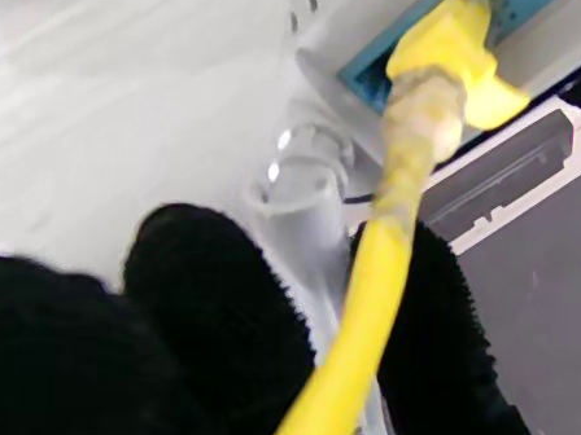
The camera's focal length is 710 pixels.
Need depth of the spot at <121, 165> from the camera. I need it in cm.
Answer: 26.7
Estimate the distance from the camera to the spot at <64, 260>. I need it in cm.
Answer: 31.1
How far apart, point to point, are the spot at <49, 196> and the spot at <546, 345> (cm)?
Answer: 43.4
For this image, determine the depth of the spot at <49, 196>. I need it in cm.
Answer: 25.4
I need to know: is the spot at <527, 206> over 29 centimeters from the camera?
Answer: yes
Quick one: depth of the spot at <7, 203> (cm)?
Answer: 24.1
distance from camera to the spot at <225, 205> (cm)?
Answer: 37.5
Range to the spot at <546, 345> (cm)?
Answer: 55.6
